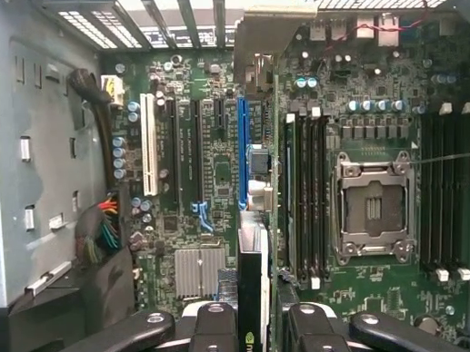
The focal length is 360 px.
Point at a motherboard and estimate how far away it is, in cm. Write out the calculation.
Pixel: (371, 195)
Edges: (128, 184), (469, 180)
Size in the image = √((469 - 128)² + (184 - 180)²) = 341 px
Actual size ≈ 30.6 cm
Distance = focal length × actual size / size in the image = 360 × 30.6 / 341 = 32.3 cm
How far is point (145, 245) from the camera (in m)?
0.319
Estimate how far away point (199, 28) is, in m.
0.257
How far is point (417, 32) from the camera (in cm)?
30.9
